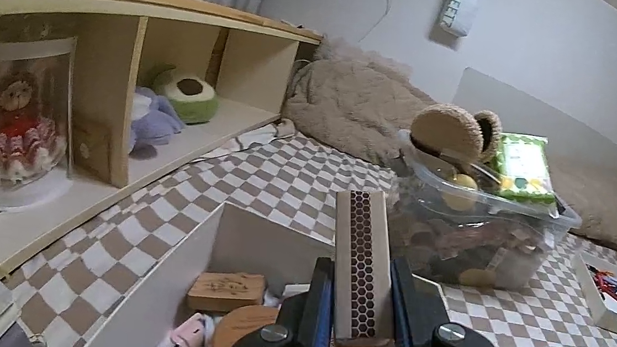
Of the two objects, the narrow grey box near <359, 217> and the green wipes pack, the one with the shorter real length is the narrow grey box.
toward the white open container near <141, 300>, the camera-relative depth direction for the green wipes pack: closer
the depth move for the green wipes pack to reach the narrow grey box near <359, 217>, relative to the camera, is closer
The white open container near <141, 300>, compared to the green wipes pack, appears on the left side in the image.
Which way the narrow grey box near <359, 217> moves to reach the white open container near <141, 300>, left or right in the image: left.
